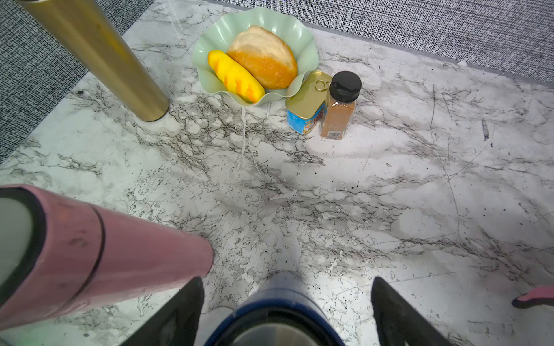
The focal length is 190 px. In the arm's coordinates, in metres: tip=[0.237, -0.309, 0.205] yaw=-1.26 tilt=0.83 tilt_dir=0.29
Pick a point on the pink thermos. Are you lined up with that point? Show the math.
Pink thermos: at (120, 257)
Spot straight below the gripper: (279, 265)
Offset right in the image: about -0.110 m
Offset up in the image: about 0.011 m
Image right, in the arm's axes = (cos(yaw), sin(yaw)) = (cos(-1.26), sin(-1.26)) = (0.306, -0.952)
Image up, in the arm's axes = (-sin(yaw), cos(yaw)) = (0.952, 0.306)
Move = offset right * image right + offset up * image up = -0.110 * (0.306, -0.952) + 0.011 * (0.952, 0.306) = (-0.023, 0.108) m
New position = tip + move = (0.237, -0.309) + (-0.023, 0.108) = (0.214, -0.201) m
Length of the move = sqrt((-0.023)^2 + 0.108^2) = 0.110 m
Lined up (within 0.02 m)? 0.110 >= 0.02, so no
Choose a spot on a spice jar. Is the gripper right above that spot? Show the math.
Spice jar: at (339, 110)
Spot straight below the gripper: (279, 265)
Offset right in the image: about 0.086 m
Offset up in the image: about 0.195 m
Image right, in the arm's axes = (cos(yaw), sin(yaw)) = (cos(-1.26), sin(-1.26)) = (0.306, -0.952)
Image up, in the arm's axes = (-sin(yaw), cos(yaw)) = (0.952, 0.306)
Move = offset right * image right + offset up * image up = 0.086 * (0.306, -0.952) + 0.195 * (0.952, 0.306) = (0.212, -0.022) m
New position = tip + move = (0.237, -0.309) + (0.212, -0.022) = (0.449, -0.331) m
Length of the move = sqrt(0.212^2 + (-0.022)^2) = 0.213 m
Lined up (within 0.02 m)? 0.213 >= 0.02, so no
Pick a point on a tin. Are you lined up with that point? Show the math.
Tin: at (308, 104)
Spot straight below the gripper: (279, 265)
Offset right in the image: about 0.046 m
Offset up in the image: about 0.229 m
Image right, in the arm's axes = (cos(yaw), sin(yaw)) = (cos(-1.26), sin(-1.26)) = (0.306, -0.952)
Image up, in the arm's axes = (-sin(yaw), cos(yaw)) = (0.952, 0.306)
Move = offset right * image right + offset up * image up = 0.046 * (0.306, -0.952) + 0.229 * (0.952, 0.306) = (0.232, 0.026) m
New position = tip + move = (0.237, -0.309) + (0.232, 0.026) = (0.469, -0.283) m
Length of the move = sqrt(0.232^2 + 0.026^2) = 0.233 m
Lined up (within 0.02 m)? 0.233 >= 0.02, so no
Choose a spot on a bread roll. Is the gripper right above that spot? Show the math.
Bread roll: at (263, 56)
Spot straight below the gripper: (279, 265)
Offset right in the image: about -0.030 m
Offset up in the image: about 0.314 m
Image right, in the arm's axes = (cos(yaw), sin(yaw)) = (cos(-1.26), sin(-1.26)) = (0.306, -0.952)
Image up, in the arm's axes = (-sin(yaw), cos(yaw)) = (0.952, 0.306)
Move = offset right * image right + offset up * image up = -0.030 * (0.306, -0.952) + 0.314 * (0.952, 0.306) = (0.290, 0.125) m
New position = tip + move = (0.237, -0.309) + (0.290, 0.125) = (0.527, -0.184) m
Length of the move = sqrt(0.290^2 + 0.125^2) = 0.316 m
Lined up (within 0.02 m)? 0.316 >= 0.02, so no
